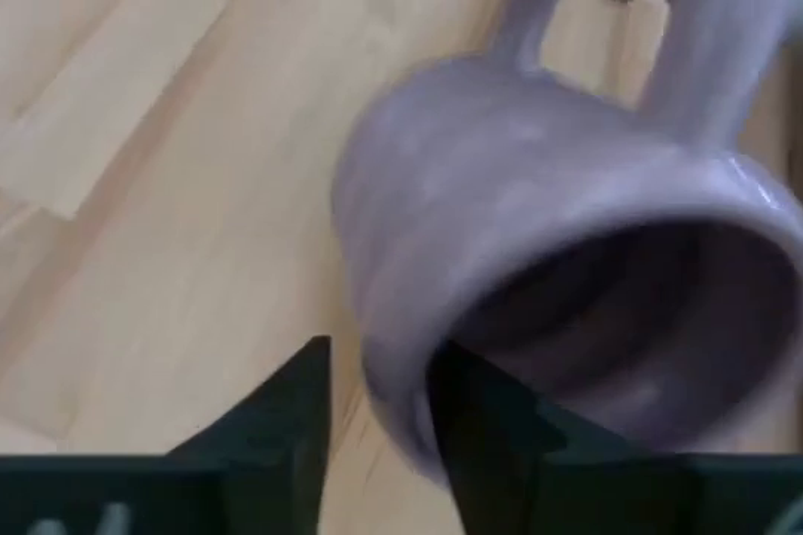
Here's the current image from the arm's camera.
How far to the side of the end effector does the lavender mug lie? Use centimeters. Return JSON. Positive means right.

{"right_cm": 2.0}

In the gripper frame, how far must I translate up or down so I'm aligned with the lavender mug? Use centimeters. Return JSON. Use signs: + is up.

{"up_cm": 3.2}

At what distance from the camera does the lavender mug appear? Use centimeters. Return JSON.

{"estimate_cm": 7.7}

